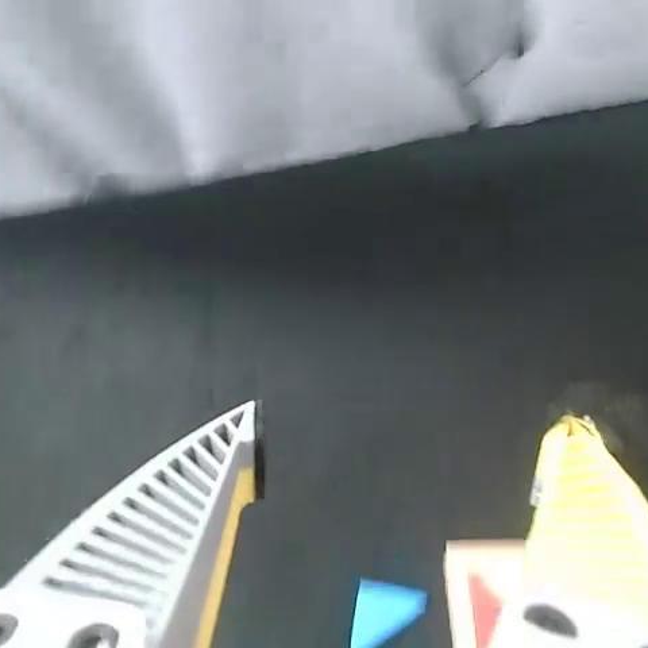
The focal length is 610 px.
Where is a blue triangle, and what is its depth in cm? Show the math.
Pixel: (388, 612)
Endpoints: (352, 611), (412, 622)
Size in the image = √((412 - 352)² + (622 - 611)²) = 61 px
Actual size ≈ 3.0 cm
Depth = focal length × actual size / size in the image = 610 × 3.0 / 61 = 30.0 cm
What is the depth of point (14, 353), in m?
0.418
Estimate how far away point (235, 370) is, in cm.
38.2
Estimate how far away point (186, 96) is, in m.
0.407
